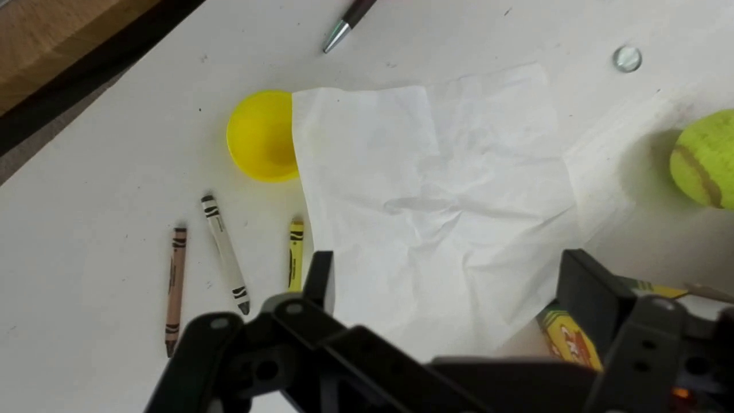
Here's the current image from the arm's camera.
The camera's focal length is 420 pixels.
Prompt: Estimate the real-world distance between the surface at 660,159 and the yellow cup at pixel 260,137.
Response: 282 millimetres

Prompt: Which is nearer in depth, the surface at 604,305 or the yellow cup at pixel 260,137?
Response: The surface at 604,305

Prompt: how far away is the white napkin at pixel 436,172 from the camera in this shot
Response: 300 millimetres

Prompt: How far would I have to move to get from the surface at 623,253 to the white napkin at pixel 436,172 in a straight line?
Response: 143 millimetres

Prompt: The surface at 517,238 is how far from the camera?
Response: 295 millimetres

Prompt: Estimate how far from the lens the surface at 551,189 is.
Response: 297 millimetres

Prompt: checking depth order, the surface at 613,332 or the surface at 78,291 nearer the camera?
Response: The surface at 613,332

